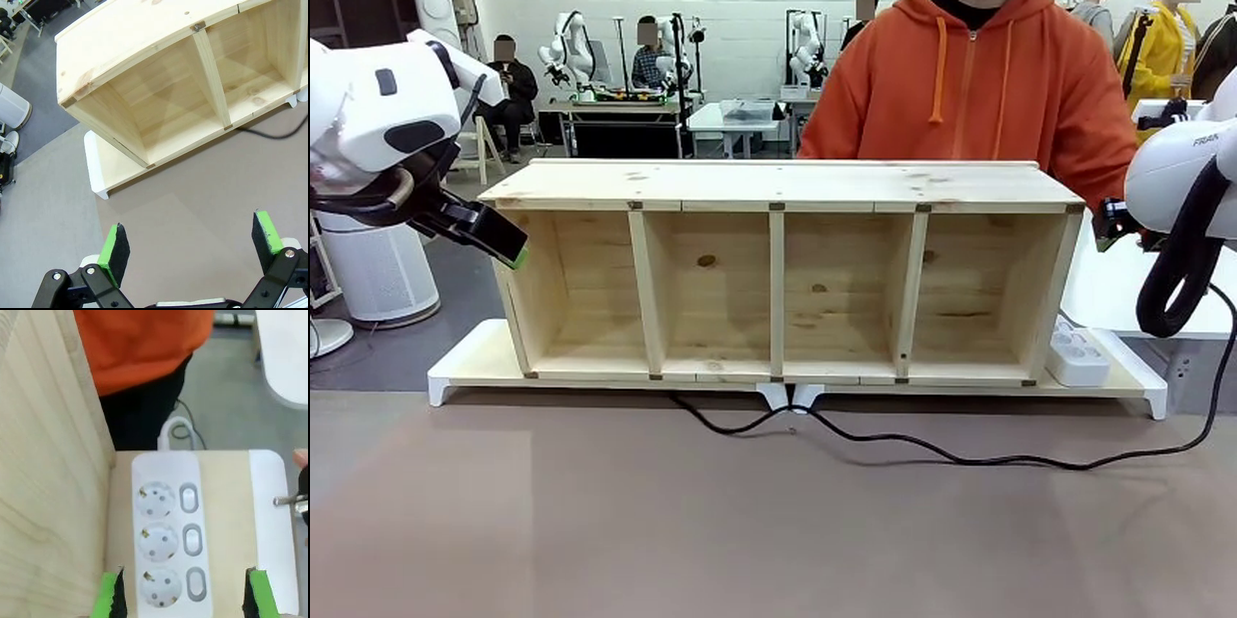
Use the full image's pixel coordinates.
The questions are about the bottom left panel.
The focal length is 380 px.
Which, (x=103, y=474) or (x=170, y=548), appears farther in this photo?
(x=103, y=474)

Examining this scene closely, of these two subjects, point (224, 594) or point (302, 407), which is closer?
point (224, 594)

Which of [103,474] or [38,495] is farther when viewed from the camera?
[103,474]

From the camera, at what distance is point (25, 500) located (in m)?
0.17

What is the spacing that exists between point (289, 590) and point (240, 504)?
0.11 metres

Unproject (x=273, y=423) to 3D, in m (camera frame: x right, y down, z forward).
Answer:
(0.491, -0.170, 1.506)

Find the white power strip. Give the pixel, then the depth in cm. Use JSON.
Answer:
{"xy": [167, 554], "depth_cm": 34.5}

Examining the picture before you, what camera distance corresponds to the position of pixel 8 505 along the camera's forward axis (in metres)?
0.16

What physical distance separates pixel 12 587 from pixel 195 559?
0.21 metres

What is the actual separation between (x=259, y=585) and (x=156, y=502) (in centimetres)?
24.2

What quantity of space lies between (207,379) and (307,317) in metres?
1.02

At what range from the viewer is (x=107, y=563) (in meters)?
0.38

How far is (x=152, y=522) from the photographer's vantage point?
0.36m

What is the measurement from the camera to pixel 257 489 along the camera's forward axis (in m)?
0.41

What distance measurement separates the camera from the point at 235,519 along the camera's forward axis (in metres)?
0.39

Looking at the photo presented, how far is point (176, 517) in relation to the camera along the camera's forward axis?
1.179ft

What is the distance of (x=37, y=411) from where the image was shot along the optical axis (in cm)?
18.8

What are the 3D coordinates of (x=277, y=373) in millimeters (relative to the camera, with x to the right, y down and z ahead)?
(188, -142, 549)
